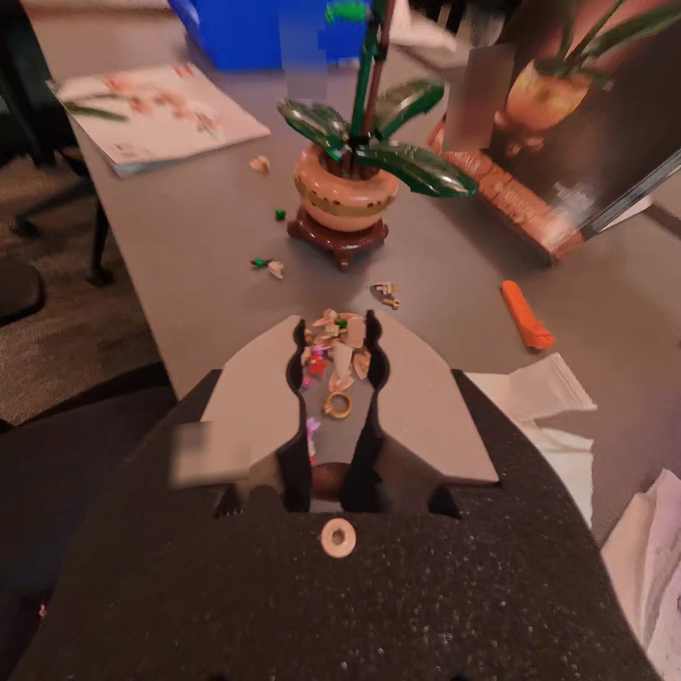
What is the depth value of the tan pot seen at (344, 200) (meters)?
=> 0.204
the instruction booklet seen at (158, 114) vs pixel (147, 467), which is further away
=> instruction booklet seen at (158, 114)
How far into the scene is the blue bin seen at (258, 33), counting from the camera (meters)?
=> 0.401
